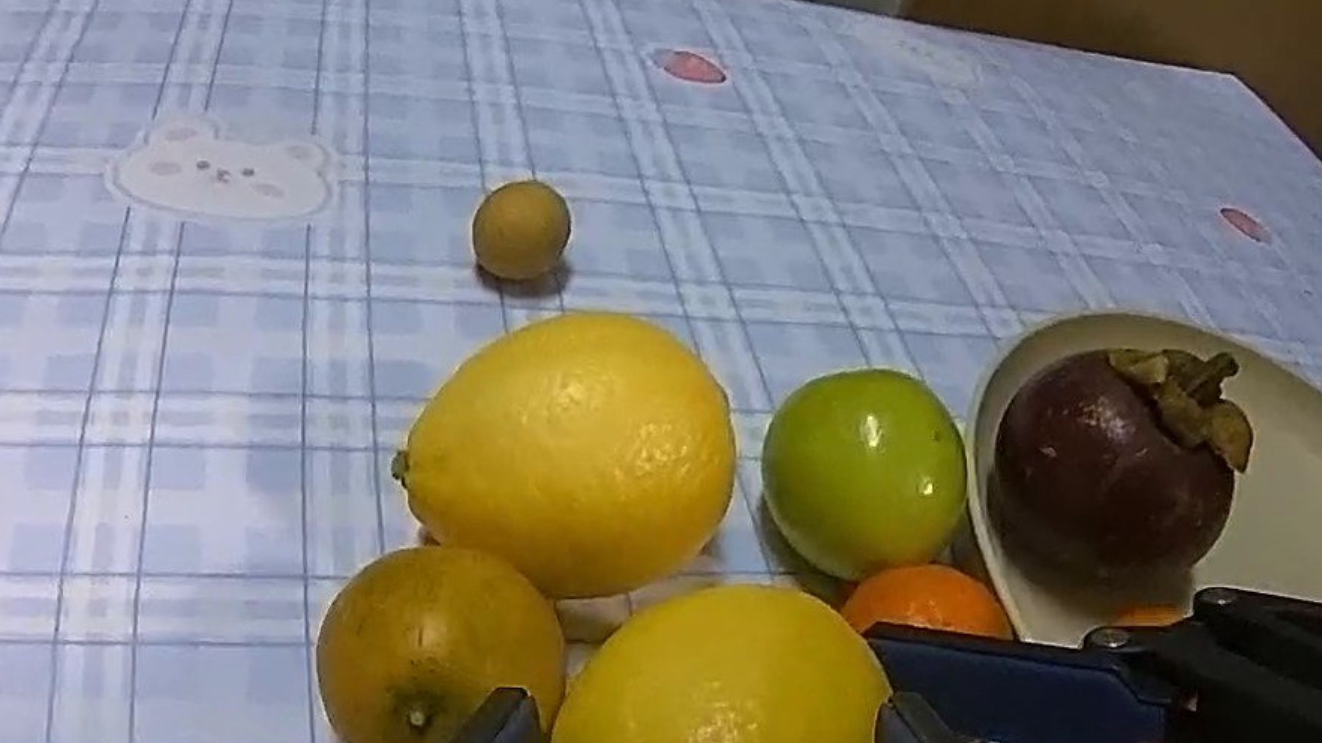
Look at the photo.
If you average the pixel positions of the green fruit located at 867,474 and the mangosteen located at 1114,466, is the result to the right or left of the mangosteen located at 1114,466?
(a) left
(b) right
(a) left
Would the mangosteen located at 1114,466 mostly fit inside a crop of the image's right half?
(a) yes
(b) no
(a) yes
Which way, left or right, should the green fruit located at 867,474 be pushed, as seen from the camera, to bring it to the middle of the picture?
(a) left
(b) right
(a) left
